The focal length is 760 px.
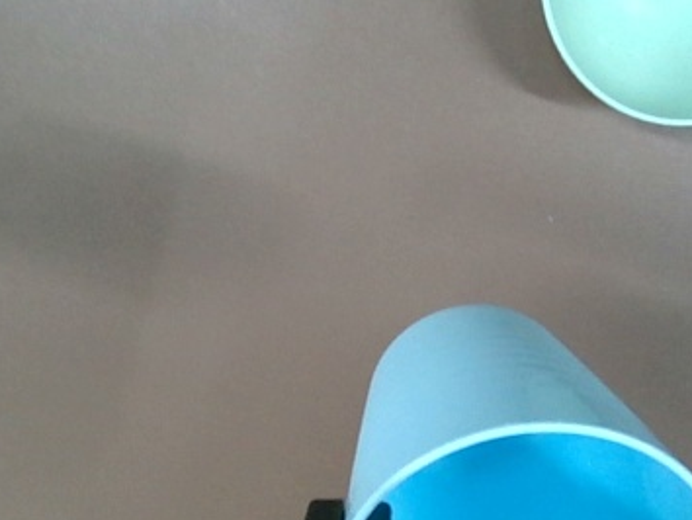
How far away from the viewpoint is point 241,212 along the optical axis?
41.5 cm

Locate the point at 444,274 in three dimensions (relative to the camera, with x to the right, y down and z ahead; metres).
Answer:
(0.055, 0.008, 0.416)

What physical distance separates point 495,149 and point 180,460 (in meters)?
0.257

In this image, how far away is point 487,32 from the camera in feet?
1.258

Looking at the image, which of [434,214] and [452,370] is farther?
[434,214]

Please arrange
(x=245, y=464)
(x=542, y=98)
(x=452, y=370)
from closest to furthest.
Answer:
(x=452, y=370) → (x=542, y=98) → (x=245, y=464)

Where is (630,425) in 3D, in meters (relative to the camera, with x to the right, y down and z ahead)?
(0.051, 0.030, 0.132)

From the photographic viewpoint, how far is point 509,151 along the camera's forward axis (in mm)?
397

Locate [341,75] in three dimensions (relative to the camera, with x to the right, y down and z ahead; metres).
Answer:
(-0.002, -0.095, 0.394)

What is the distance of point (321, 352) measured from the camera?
16.98 inches

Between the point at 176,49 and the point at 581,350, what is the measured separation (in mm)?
272

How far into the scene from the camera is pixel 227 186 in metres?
0.412

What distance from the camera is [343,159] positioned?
40.4cm

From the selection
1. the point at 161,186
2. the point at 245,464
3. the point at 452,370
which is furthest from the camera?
the point at 245,464

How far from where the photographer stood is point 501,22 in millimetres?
382

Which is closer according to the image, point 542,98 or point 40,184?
point 542,98

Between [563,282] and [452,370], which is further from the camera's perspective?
[563,282]

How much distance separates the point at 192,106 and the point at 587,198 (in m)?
0.214

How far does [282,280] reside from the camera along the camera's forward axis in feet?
1.386

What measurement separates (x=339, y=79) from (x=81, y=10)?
134mm

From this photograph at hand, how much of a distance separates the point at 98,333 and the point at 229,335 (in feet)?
0.245

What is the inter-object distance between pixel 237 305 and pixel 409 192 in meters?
0.115

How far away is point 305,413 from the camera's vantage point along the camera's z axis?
1.448ft
